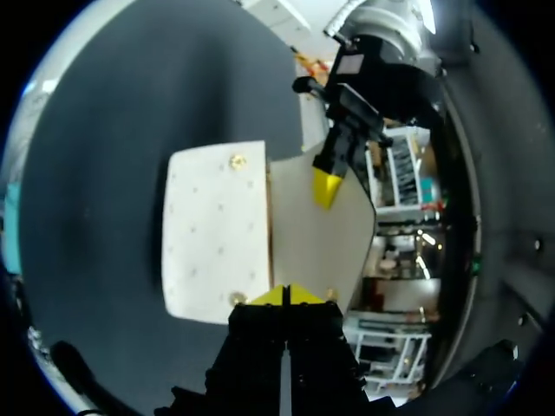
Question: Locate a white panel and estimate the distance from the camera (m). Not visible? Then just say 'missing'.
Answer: (x=218, y=229), 0.2m

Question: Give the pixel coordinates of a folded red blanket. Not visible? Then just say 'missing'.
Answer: missing

